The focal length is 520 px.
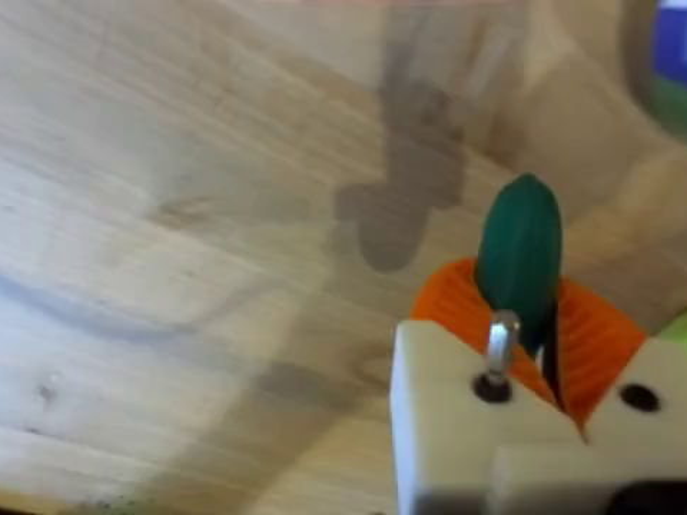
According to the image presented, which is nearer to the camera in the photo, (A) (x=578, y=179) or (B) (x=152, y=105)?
(B) (x=152, y=105)

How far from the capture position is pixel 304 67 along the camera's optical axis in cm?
21.0

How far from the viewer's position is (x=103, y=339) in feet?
0.867

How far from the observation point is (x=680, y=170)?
0.243 metres

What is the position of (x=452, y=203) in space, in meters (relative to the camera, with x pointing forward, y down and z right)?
(0.243, -0.025, 0.052)

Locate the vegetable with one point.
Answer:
[523, 258]

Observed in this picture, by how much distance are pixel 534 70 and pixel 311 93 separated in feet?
0.310

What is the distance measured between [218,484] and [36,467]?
97mm

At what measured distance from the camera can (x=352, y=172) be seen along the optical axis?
0.764 feet

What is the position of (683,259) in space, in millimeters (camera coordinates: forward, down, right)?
(269, 1, 184)

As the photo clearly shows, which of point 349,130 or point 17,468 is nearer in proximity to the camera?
point 349,130

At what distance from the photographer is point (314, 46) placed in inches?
8.13

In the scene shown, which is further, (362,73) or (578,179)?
(578,179)

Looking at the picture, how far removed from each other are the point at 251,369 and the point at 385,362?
0.072 m

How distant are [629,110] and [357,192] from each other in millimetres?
128

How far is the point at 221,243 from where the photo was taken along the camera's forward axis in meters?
0.245

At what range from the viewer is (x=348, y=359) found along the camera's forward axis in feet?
0.925

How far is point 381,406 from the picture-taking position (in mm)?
300
